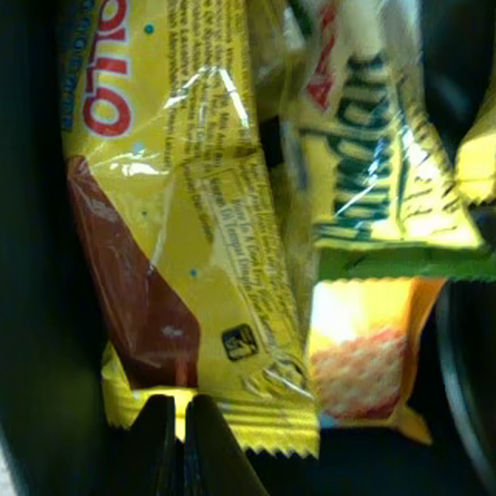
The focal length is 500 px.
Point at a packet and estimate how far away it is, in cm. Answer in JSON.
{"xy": [167, 181], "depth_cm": 9.1}
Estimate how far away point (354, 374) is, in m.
0.122
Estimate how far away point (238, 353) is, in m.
0.093
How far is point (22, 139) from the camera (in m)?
0.087
